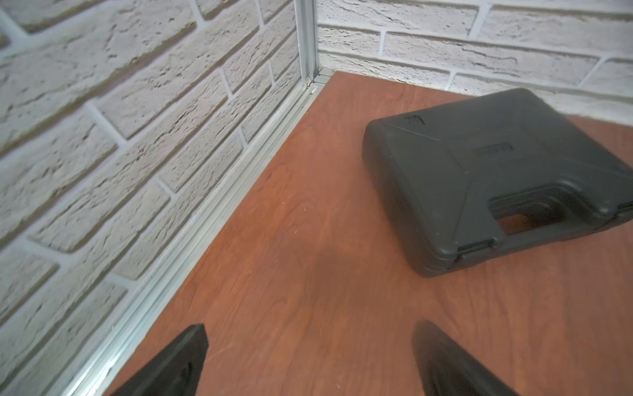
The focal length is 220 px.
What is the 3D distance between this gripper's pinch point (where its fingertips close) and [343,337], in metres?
0.156

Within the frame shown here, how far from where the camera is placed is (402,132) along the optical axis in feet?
0.917

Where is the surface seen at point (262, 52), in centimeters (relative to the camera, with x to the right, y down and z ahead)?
(-8.5, -23.8, 37.8)

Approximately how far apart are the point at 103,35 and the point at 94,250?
200 mm

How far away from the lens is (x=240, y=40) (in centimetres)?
32.7

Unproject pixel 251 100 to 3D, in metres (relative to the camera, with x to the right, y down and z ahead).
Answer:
(-0.108, -0.166, 0.389)

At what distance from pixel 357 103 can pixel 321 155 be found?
0.484ft

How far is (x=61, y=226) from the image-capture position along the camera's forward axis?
8.23 inches

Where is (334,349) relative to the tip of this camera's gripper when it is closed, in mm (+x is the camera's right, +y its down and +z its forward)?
(22, 87, 126)

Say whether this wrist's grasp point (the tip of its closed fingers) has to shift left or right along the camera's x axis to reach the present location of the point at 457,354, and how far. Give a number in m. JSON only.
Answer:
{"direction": "right", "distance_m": 0.046}

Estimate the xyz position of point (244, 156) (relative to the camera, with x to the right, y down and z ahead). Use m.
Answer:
(-0.128, -0.079, 0.417)

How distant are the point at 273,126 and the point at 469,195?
0.363 m

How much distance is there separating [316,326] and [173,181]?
25.3 centimetres

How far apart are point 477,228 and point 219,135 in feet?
1.162

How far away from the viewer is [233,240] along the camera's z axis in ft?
0.965

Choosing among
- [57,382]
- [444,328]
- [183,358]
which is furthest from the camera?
[57,382]

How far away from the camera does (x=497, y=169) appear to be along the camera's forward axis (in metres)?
0.239

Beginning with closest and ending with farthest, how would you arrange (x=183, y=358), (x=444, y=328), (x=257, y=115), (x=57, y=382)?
(x=183, y=358), (x=444, y=328), (x=57, y=382), (x=257, y=115)

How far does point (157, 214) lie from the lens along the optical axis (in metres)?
0.296

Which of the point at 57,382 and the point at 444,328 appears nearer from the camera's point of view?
the point at 444,328

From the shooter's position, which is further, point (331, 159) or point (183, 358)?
point (331, 159)

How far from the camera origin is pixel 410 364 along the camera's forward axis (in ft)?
0.689

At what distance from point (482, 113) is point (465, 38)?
16.2cm

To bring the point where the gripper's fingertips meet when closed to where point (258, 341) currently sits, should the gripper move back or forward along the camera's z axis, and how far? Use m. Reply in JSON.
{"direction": "forward", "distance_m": 0.135}

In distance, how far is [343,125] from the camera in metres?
0.402

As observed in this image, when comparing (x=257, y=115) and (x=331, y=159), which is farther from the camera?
(x=257, y=115)

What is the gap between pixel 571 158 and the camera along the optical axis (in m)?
0.239
